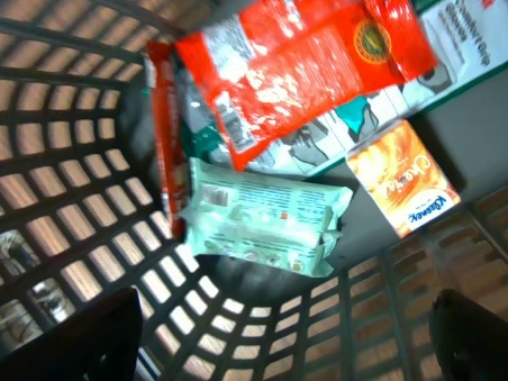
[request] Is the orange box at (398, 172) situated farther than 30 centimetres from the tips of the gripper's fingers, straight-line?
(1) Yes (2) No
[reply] (2) No
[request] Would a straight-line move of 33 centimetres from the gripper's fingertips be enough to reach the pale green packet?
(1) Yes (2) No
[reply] (1) Yes
